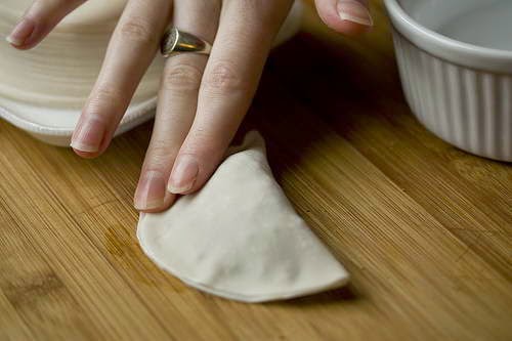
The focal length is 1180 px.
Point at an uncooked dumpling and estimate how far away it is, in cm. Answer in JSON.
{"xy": [240, 237], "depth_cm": 41.0}
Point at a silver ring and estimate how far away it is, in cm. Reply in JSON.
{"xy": [182, 43], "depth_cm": 47.3}
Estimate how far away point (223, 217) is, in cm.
41.6
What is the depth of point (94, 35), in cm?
47.8
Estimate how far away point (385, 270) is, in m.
0.42
